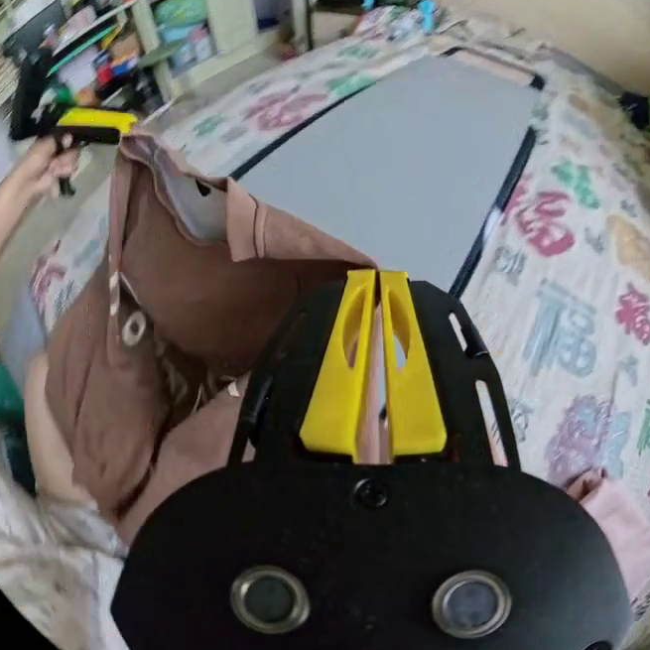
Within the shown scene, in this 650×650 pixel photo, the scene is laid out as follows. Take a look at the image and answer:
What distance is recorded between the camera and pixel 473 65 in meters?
0.750

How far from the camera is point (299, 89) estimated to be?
78.4 centimetres

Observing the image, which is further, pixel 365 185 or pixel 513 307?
pixel 365 185

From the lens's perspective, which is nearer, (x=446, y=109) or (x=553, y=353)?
(x=553, y=353)

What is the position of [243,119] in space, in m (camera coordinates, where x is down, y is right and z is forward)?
(-0.657, -0.302, 0.754)

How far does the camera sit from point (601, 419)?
1.143 ft

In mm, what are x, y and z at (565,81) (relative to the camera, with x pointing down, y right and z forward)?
(-1228, 1201, 695)

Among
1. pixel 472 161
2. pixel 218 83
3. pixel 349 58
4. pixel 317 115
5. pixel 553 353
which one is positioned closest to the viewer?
pixel 553 353

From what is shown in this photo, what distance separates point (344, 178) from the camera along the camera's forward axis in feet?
1.873

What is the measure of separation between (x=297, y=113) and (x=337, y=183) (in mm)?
402

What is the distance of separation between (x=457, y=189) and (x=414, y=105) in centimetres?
39.0

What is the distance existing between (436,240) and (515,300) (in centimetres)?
19.8

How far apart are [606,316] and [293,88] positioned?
3.983ft

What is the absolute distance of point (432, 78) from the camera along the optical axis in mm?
713

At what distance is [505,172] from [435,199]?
24.7cm

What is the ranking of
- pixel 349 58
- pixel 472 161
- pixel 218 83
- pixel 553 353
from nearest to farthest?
pixel 553 353, pixel 472 161, pixel 349 58, pixel 218 83

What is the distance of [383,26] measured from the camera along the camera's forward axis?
0.964 m

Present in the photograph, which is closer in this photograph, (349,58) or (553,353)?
(553,353)

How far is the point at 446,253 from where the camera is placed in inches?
19.22

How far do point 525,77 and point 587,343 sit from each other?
1.270 meters

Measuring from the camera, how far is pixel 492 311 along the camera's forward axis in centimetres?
45.1

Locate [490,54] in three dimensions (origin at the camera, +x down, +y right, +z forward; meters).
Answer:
(-1.377, 0.798, 0.803)

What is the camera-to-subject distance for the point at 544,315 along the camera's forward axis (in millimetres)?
434
